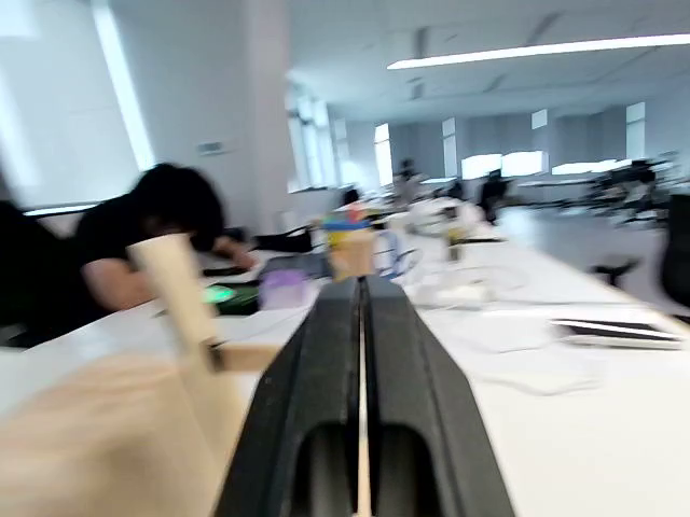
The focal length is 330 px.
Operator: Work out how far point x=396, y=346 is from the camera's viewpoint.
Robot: Roughly 6.5cm.
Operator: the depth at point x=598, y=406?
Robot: It's 39.5cm away.
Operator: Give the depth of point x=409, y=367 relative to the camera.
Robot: About 6.2cm.
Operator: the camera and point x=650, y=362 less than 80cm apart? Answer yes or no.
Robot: Yes.
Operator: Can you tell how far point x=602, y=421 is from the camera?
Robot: 37.0cm.
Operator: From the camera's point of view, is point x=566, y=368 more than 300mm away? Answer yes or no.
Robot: Yes.
